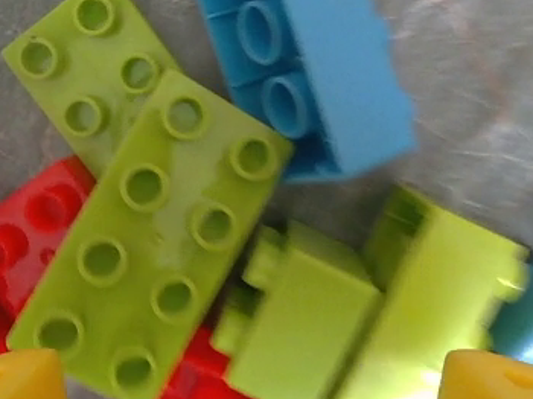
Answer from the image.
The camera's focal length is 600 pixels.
**Would nudging the camera rightward bring the lime-green studded plastic brick at pixel 153,244 closer to the middle of the view?**
No.

**Reading the picture upward from its lower edge, which comes last, the lime brick at pixel 416,320 or the lime-green studded plastic brick at pixel 153,244?**
The lime-green studded plastic brick.

**If the gripper drifted off the lime-green studded plastic brick at pixel 153,244 and ended up over the lime brick at pixel 416,320, which way did it drift, left or right?**
Right.

**Suppose a half-photo thumbnail must exclude the lime brick at pixel 416,320. Which half, right or left, should it show?**
Left.

**If each object's y is its pixel distance from the top edge of the image, which is nearer zero, the lime-green studded plastic brick at pixel 153,244 or the lime brick at pixel 416,320?**
The lime-green studded plastic brick.

